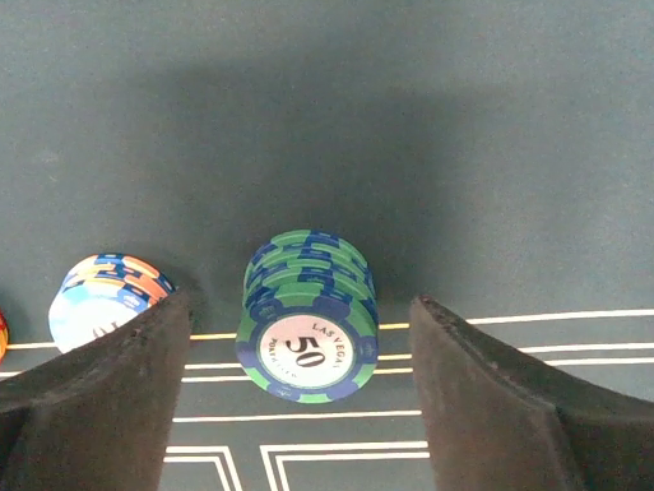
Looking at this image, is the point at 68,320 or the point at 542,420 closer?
the point at 542,420

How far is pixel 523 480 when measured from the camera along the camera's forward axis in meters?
0.075

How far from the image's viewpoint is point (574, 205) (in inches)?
5.53

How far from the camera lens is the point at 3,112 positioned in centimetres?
13.4

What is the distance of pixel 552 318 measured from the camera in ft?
0.523

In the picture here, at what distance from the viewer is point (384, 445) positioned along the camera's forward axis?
7.57 inches

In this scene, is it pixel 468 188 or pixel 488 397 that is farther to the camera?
pixel 468 188

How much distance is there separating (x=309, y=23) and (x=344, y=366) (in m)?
0.091

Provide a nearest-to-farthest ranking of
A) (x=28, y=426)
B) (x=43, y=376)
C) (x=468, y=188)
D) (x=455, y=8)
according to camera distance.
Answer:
(x=28, y=426) → (x=43, y=376) → (x=455, y=8) → (x=468, y=188)

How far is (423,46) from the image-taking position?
122mm

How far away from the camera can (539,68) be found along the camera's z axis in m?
0.123

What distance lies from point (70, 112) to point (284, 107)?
0.060m

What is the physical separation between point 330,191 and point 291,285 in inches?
1.13

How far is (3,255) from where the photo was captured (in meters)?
0.157

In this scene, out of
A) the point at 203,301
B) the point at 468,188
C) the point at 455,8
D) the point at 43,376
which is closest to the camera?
the point at 43,376

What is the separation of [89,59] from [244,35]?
0.136 feet

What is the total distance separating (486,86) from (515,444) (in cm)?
8.6

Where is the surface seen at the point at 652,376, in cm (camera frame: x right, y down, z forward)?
(10.7, 4.3, 16.9)

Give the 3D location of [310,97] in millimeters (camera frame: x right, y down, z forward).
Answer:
(-4, -38, 129)

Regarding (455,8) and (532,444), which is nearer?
(532,444)

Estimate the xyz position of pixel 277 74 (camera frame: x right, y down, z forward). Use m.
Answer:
(-0.013, -0.044, 0.126)

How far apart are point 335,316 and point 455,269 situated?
0.139 feet

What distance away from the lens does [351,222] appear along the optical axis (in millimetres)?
146
